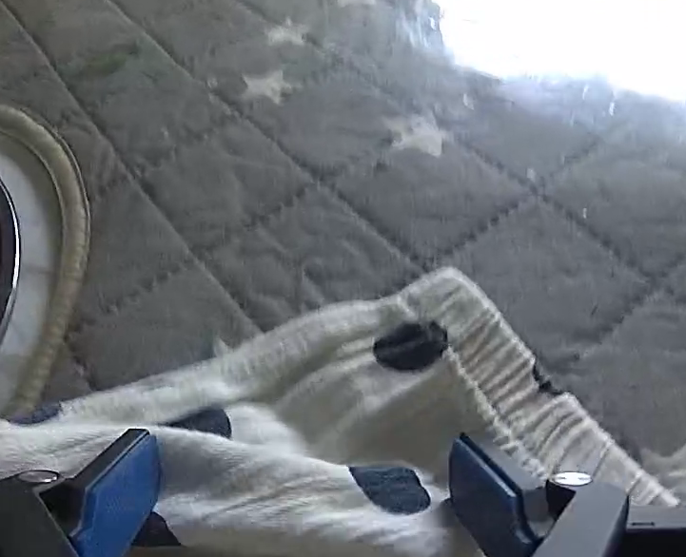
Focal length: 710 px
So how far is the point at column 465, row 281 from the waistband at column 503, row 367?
About 3.6 cm.
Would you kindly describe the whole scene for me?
A cream garment with dark spots and a gathered, elastic-looking edge lies on a grey quilted surface decorated with pale stars. Two blue-padded gripper fingers reach in from the bottom, and part of a rounded object with a beige rim shows at the left. Bright light washes out the top right corner.
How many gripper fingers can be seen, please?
Two gripper fingers.
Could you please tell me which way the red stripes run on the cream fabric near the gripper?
The cream fabric doesn't have red stripes; it has large dark spots.
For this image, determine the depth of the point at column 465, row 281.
That's 21.3 cm.
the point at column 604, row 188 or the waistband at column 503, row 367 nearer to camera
Closer: the waistband at column 503, row 367
